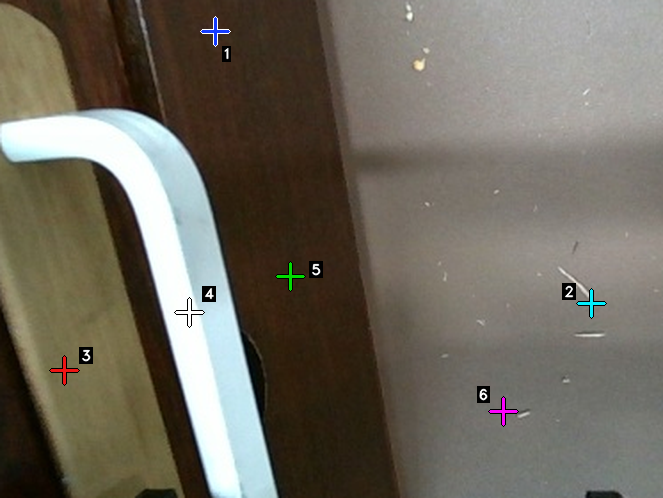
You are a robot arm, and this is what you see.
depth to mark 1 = 19 centimeters
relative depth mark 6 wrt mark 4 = 16 centimeters
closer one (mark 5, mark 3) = mark 3
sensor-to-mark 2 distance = 26 centimeters
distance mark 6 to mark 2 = 6 centimeters
